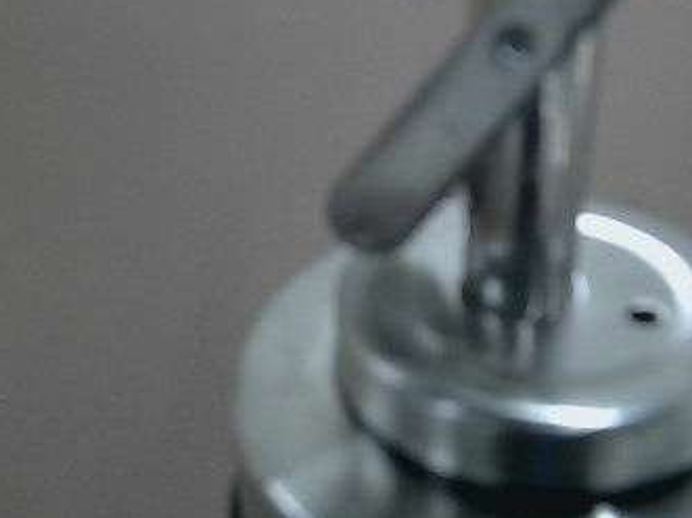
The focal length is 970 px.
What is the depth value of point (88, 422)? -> ~0.275 metres.
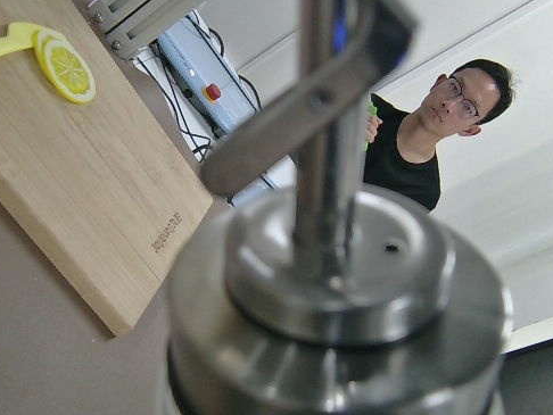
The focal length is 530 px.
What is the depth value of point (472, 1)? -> ~2.135 metres.
